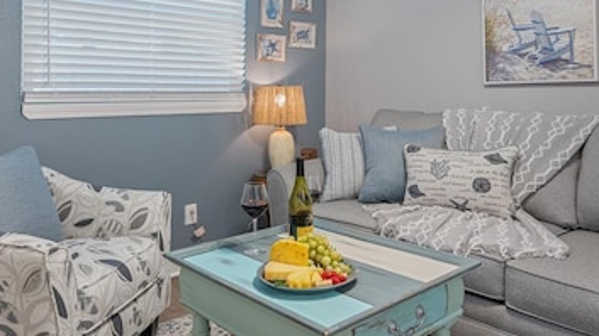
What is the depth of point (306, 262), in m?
1.428
